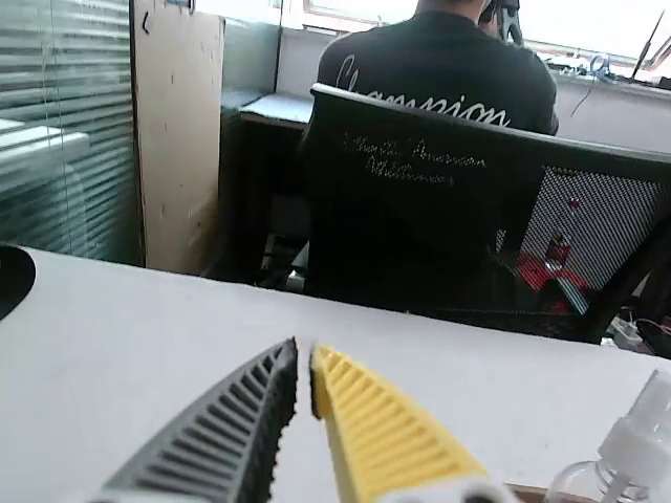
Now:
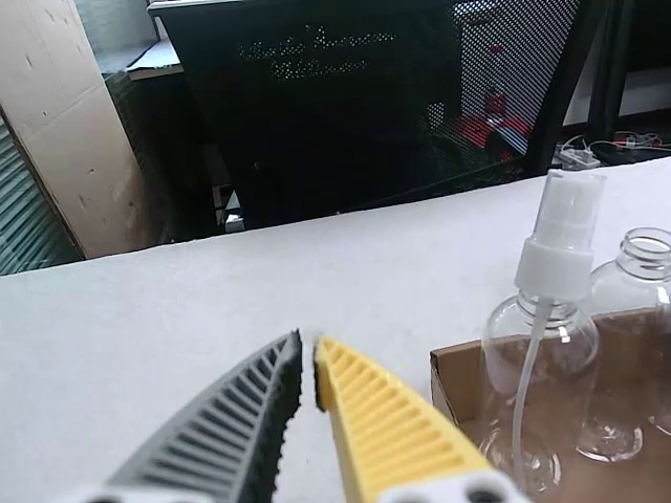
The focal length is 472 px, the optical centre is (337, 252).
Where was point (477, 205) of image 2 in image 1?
[538, 352]
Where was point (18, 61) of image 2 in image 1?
[162, 75]
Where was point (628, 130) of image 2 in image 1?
out of view
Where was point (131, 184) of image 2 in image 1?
[205, 207]
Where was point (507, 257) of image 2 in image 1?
[558, 412]
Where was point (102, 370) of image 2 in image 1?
[169, 378]
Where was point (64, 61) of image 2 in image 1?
[196, 87]
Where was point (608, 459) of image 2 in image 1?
out of view
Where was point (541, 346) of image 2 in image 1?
out of view
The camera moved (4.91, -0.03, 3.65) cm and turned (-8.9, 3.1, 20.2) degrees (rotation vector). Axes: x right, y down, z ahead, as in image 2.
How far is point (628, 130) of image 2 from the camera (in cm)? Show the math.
In image 1: out of view, so can't triangulate
Estimated depth ≈ 214.3 cm
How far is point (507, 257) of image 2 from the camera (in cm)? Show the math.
In image 1: (558, 412)
Lens distortion: small
Without the rotation = (558, 412) rotated by (8.9, -3.1, -20.2) degrees = (549, 256)
Shift in x = 549 - 507 = 42 px
Pixels from centre = 549 - 337 = 212 px
Depth = (focal length × move right - pixels from centre × move ahead) / shift = (472 × 4.91 - 212 × 3.65) / 42 = (2317.52 - 773.8) / 42 = 1543.72 / 42 = 36.8 cm
